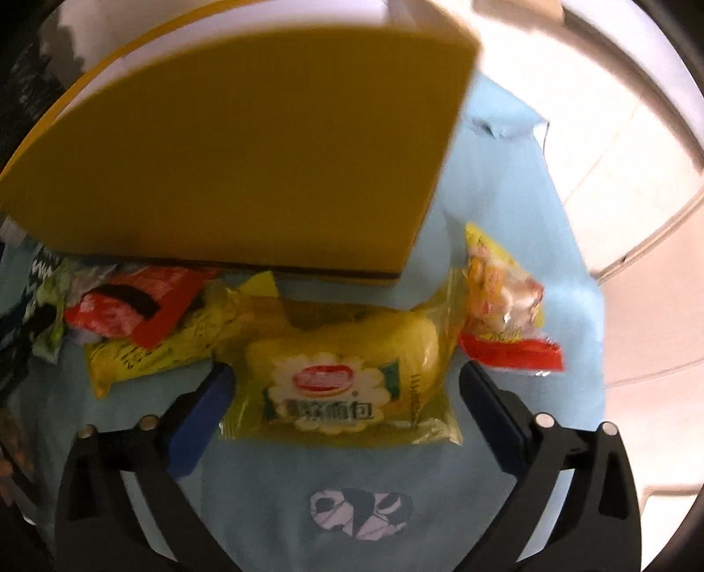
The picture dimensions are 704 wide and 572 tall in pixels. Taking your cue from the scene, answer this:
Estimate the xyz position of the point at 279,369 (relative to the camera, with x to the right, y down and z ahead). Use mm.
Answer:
(-24, 28, 87)

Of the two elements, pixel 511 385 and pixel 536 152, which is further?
pixel 536 152

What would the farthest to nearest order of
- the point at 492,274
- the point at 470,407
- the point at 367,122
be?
the point at 492,274
the point at 470,407
the point at 367,122

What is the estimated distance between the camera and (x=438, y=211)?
0.158 metres

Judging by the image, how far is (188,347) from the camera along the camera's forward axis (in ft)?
0.363

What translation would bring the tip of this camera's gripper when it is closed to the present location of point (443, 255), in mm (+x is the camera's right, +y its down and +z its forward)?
(52, -55, 17)

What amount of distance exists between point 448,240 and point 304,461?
14.2 cm

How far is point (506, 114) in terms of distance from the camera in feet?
0.646

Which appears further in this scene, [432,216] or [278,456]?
[432,216]

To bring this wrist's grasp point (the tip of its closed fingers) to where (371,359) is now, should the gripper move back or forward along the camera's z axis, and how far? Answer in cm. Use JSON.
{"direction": "back", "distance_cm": 4.4}

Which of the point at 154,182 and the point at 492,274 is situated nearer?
the point at 154,182

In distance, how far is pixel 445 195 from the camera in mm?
163

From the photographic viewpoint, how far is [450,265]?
5.64 inches

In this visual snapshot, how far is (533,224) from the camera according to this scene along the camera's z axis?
155 millimetres

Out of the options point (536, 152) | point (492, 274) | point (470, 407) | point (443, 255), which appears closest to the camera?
point (470, 407)

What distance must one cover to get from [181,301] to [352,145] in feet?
0.340

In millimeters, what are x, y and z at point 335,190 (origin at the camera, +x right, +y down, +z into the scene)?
(-4, -31, 83)

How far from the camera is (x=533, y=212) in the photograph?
16.0 cm

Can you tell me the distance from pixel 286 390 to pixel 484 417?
7.0 cm

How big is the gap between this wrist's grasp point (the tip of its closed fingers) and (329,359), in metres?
0.046

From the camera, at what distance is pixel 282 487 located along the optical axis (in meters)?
0.103

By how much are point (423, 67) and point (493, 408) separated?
98 mm

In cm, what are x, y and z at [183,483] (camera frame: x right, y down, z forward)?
(-9.1, 10.7, 9.8)

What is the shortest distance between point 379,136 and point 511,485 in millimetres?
168

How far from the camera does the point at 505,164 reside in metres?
0.178

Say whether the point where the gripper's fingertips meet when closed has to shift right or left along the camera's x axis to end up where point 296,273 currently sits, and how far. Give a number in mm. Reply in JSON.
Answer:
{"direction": "left", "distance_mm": 28}

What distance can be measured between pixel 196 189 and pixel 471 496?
18.5 cm
